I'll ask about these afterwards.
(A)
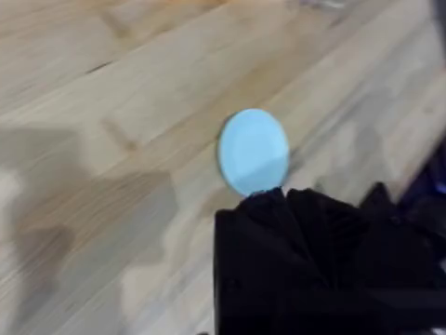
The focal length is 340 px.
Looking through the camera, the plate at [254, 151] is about 0.443 metres away.
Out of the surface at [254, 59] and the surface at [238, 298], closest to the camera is the surface at [238, 298].
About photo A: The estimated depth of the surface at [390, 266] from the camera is 0.138 metres.
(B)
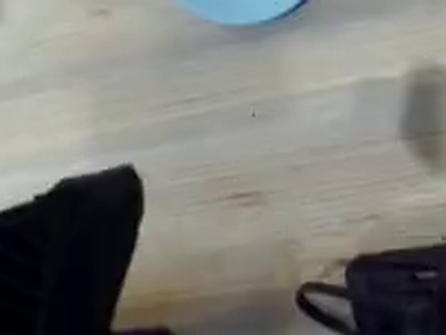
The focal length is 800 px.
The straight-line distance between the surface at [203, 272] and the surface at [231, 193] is 0.054 metres.
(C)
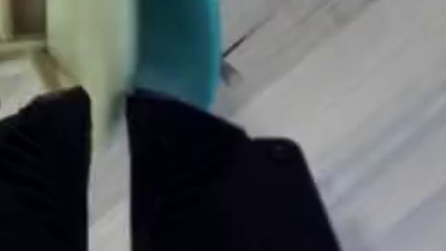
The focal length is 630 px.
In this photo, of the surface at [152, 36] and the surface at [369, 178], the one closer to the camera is the surface at [152, 36].
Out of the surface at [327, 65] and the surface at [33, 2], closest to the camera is the surface at [33, 2].
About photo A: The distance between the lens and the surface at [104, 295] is 0.327 metres.
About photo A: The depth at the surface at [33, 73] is 0.303 metres.
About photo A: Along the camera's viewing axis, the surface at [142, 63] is 0.365 metres out.
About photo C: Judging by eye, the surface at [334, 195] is 0.411 metres from the camera.
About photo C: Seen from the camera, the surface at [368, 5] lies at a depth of 0.362 metres.
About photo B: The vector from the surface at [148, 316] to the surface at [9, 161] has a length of 0.132 metres.
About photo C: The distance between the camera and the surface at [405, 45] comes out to 0.383 metres.
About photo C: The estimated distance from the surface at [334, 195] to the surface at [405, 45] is 0.101 metres.
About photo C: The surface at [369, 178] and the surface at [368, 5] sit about 0.113 metres from each other.
